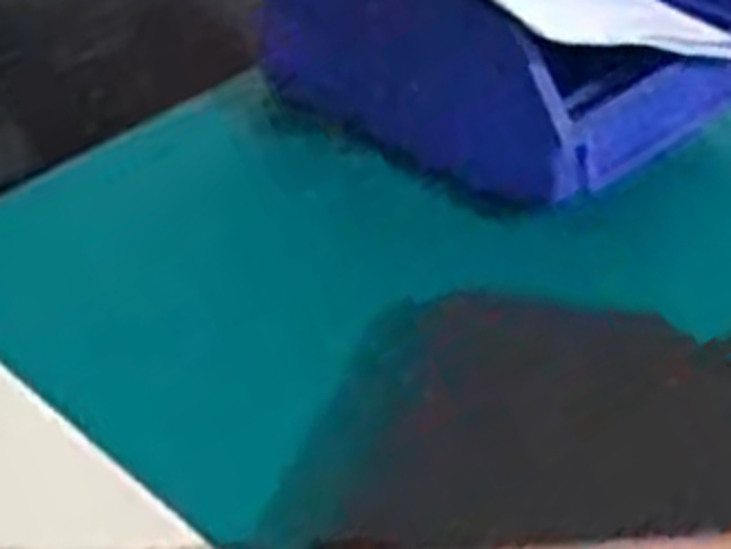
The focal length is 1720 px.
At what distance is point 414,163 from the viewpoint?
76.0cm

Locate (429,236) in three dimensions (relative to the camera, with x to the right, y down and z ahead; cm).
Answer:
(2.9, -1.7, 76.7)

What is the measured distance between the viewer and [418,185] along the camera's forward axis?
760mm

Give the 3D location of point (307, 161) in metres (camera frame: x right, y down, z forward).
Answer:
(-0.026, -0.052, 0.793)

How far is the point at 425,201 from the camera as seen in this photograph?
30.01 inches

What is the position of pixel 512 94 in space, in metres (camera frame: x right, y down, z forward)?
(0.059, -0.072, 0.688)

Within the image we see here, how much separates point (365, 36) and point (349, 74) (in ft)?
0.098

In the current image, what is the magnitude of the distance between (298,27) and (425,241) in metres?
0.110

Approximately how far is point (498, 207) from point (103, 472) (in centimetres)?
37.0

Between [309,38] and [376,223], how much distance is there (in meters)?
0.089

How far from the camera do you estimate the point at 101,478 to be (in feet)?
1.312

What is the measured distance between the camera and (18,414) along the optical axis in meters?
0.420

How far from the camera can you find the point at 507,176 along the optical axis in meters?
0.727

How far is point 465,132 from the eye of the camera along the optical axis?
72.5 cm

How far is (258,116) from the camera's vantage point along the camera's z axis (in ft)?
2.635

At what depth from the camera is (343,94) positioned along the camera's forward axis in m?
0.761
